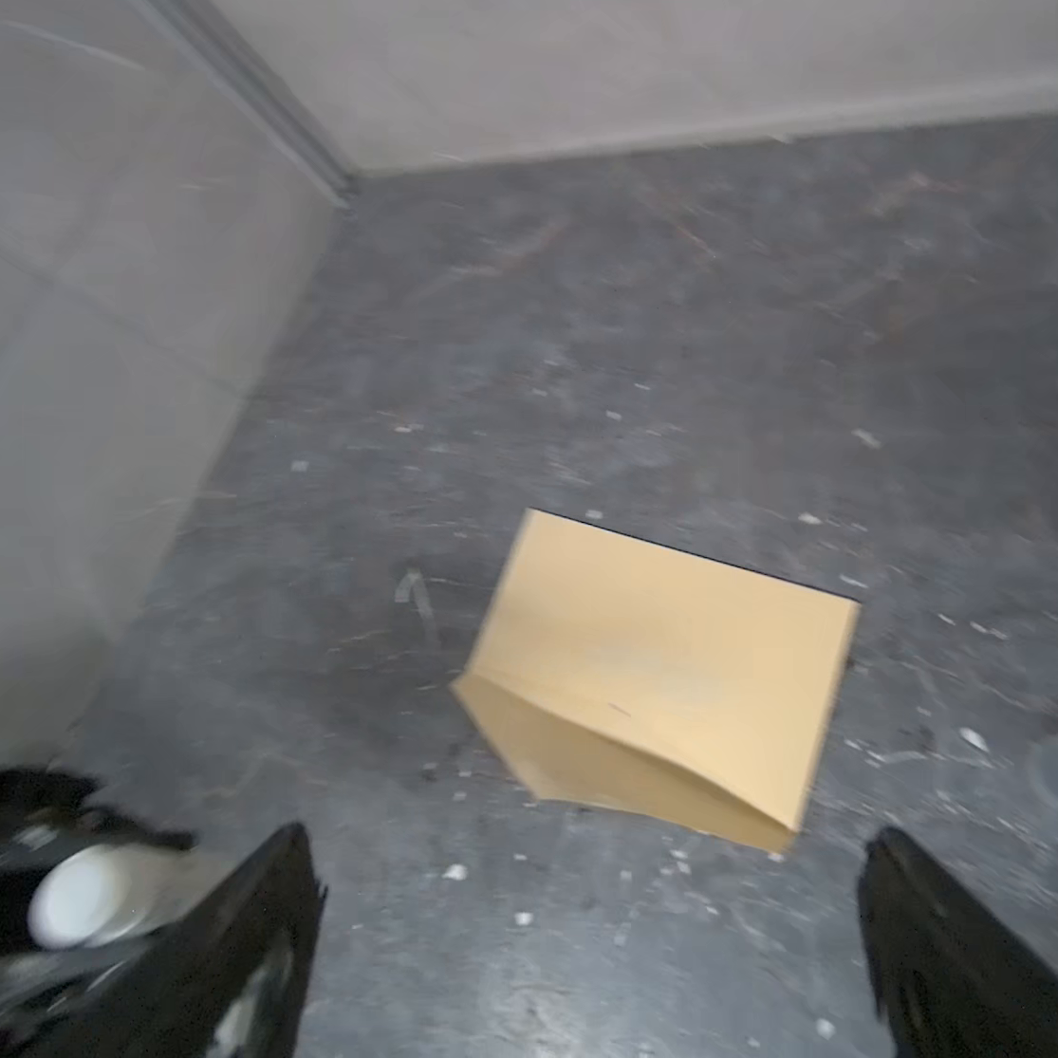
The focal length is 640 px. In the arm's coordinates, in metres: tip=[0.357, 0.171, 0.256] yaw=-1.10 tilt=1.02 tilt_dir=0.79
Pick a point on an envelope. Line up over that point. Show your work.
Envelope: at (646, 688)
Going straight down, the gripper lands at: (828, 841)
Gap right in the image ~ -0.087 m
Gap up in the image ~ 0.074 m
Image right, in the arm's axes = (cos(yaw), sin(yaw)) = (cos(-1.10), sin(-1.10)) = (0.454, -0.891)
Image up, in the arm's axes = (-sin(yaw), cos(yaw)) = (0.891, 0.454)
Move = gap right * image right + gap up * image up = -0.087 * (0.454, -0.891) + 0.074 * (0.891, 0.454) = (0.026, 0.111) m
Target = tip + move = (0.357, 0.171) + (0.026, 0.111) = (0.383, 0.282) m
Length of the move = sqrt(0.026**2 + 0.111**2) = 0.114 m
Already lined up (within 0.02 m)? 0.114 >= 0.02, so no
